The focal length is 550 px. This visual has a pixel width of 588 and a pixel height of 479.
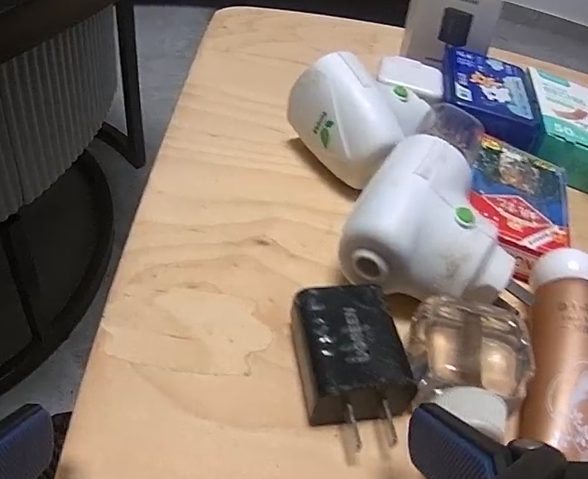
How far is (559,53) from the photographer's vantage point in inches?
61.60

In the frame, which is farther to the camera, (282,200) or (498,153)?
(498,153)

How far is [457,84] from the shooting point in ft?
1.034

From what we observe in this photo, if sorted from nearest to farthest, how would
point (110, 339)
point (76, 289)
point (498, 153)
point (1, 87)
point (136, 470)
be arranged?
point (136, 470)
point (110, 339)
point (498, 153)
point (1, 87)
point (76, 289)

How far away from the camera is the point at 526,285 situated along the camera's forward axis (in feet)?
0.803

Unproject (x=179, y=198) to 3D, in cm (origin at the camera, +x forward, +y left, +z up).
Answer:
(25.5, 5.3, 1.9)

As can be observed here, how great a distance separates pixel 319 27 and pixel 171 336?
1.036ft

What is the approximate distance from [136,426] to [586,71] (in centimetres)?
176.4

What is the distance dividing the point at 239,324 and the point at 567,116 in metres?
0.249

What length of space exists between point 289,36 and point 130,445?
333 mm

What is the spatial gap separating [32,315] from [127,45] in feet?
1.292

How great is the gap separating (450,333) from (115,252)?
642mm

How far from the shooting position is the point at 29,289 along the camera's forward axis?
1.747 feet

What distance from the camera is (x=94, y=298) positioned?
2.241 feet

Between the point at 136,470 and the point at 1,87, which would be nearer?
the point at 136,470

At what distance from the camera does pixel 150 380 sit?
0.185 meters

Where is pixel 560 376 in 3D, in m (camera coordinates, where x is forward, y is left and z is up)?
(0.182, -0.099, -0.048)

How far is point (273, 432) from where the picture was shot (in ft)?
0.584

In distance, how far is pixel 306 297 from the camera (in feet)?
0.642

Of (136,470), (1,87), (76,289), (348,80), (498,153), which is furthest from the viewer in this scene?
(76,289)

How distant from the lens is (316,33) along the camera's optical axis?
1.371ft

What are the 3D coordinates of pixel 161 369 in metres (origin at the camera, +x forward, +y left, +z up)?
(0.189, 0.047, -0.046)

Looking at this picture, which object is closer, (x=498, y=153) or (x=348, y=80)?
(x=348, y=80)
